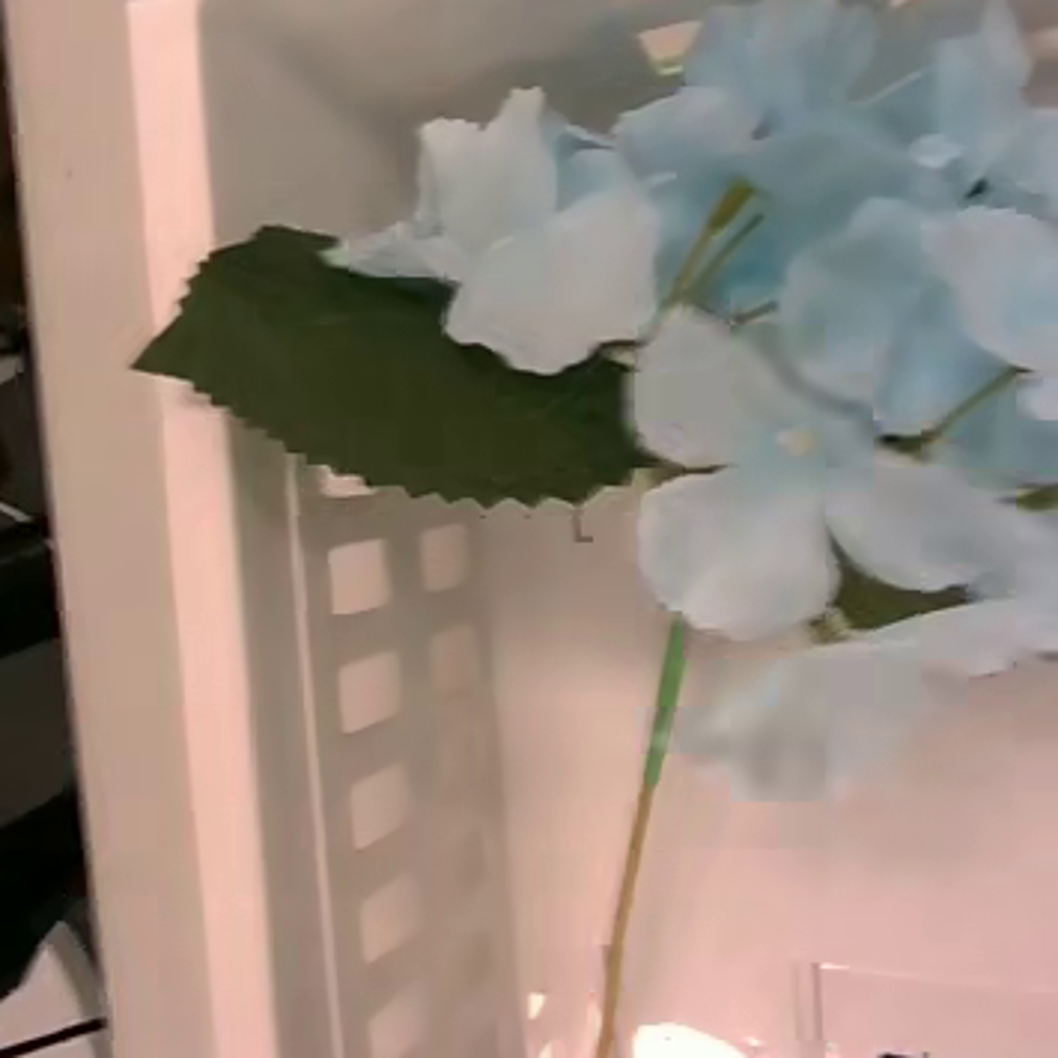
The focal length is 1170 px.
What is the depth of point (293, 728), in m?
0.23
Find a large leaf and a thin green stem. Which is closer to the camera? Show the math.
Large leaf: at (374, 379), depth ≈ 19.8 cm
Thin green stem: at (672, 672), depth ≈ 28.2 cm
Depths: 19.8 < 28.2
Closer to the camera: large leaf
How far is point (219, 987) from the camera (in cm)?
22.7
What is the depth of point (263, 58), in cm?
22.8
